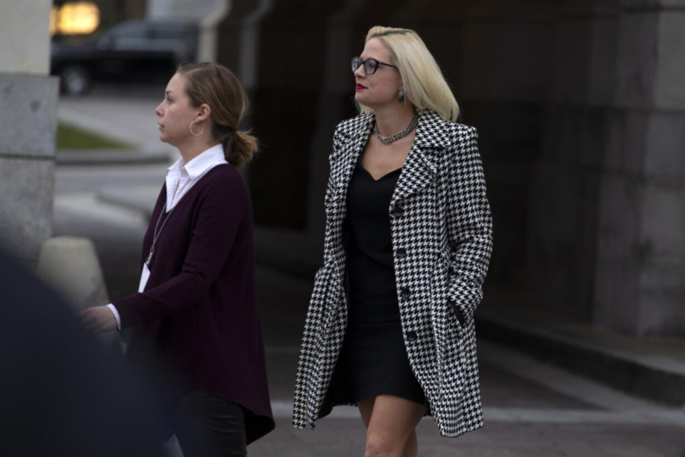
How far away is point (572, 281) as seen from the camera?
69.1 ft

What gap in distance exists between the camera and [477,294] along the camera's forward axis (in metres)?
8.22

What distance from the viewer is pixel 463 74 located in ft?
79.2

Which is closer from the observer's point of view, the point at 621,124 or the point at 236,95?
the point at 236,95

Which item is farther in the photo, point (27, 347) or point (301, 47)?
point (301, 47)

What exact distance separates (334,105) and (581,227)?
803cm

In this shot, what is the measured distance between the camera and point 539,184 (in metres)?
22.3

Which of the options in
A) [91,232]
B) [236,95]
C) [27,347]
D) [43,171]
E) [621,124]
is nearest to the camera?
[27,347]

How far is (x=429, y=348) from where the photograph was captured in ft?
26.8

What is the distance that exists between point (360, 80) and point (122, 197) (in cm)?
2644

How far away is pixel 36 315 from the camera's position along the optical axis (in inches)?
120

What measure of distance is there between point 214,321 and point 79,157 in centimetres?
3814

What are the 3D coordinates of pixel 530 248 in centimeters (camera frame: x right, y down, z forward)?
(160, 17, 2255)

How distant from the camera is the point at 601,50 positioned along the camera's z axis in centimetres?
2031

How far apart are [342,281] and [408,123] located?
558 millimetres

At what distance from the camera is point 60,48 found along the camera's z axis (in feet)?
235

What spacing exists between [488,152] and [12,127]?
31.8 ft

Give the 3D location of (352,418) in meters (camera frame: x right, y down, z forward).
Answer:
(0.05, 0.98, 13.78)

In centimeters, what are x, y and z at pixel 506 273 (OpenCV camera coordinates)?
(145, 40, 2339)

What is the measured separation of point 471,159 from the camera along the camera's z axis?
8.26 meters

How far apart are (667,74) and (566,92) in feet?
15.9

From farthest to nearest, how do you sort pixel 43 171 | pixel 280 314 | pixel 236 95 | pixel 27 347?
pixel 280 314
pixel 43 171
pixel 236 95
pixel 27 347

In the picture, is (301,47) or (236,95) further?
(301,47)
